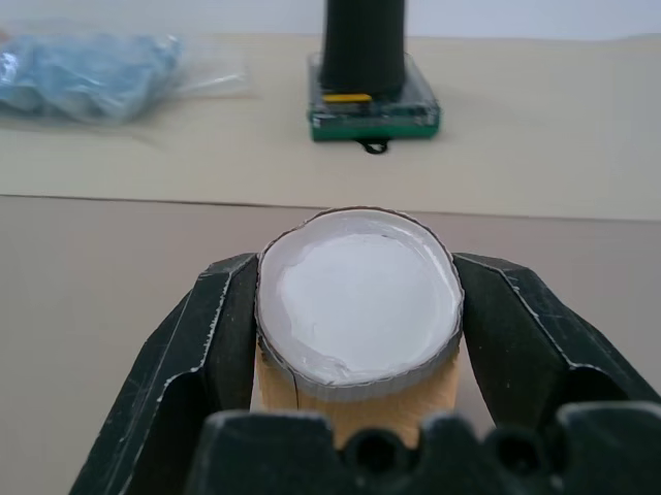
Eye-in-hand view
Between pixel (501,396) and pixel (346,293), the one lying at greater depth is pixel (346,293).
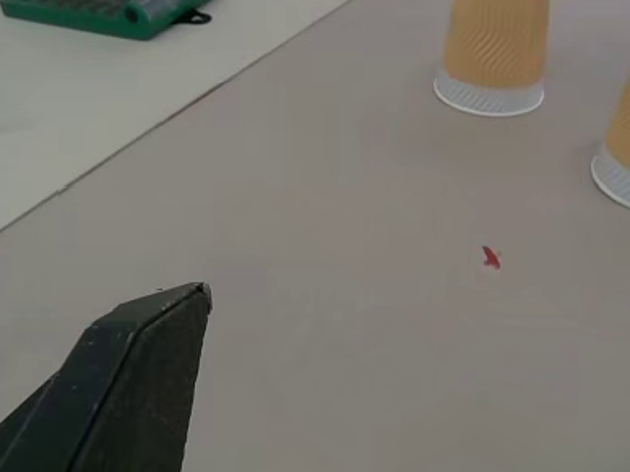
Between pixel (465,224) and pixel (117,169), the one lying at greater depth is pixel (117,169).
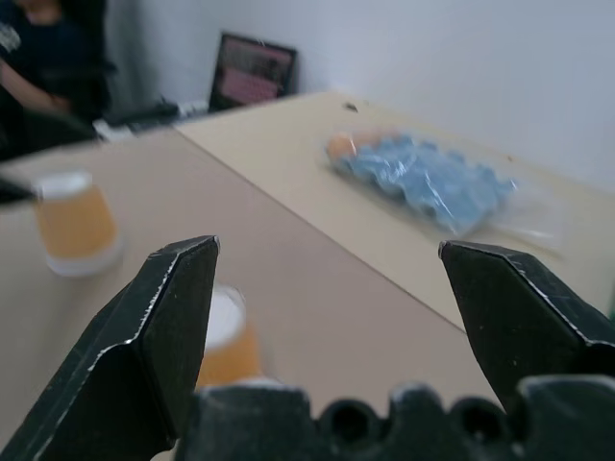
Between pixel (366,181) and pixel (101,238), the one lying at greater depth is pixel (366,181).
